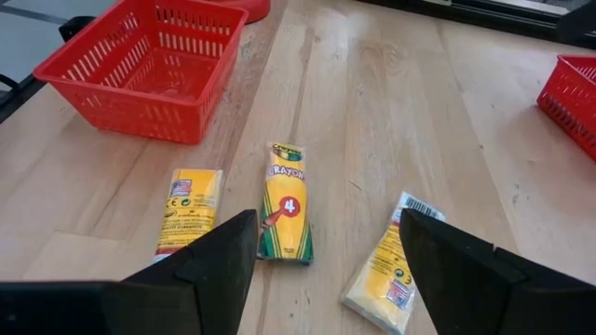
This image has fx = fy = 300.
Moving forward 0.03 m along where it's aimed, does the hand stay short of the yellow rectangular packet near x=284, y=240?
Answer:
yes
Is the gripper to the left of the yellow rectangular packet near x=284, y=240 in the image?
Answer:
no
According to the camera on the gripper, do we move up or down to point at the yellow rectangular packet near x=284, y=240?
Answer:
Move down in the image.
